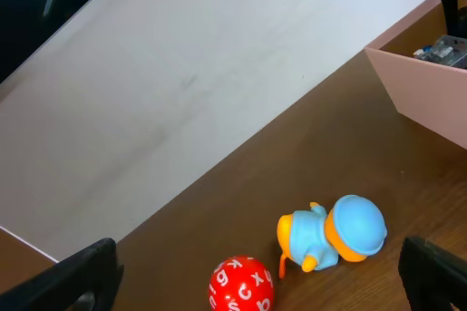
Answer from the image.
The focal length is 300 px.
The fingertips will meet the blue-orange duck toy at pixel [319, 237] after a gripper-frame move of 5.4 cm right, 12.4 cm down and 14.1 cm forward.
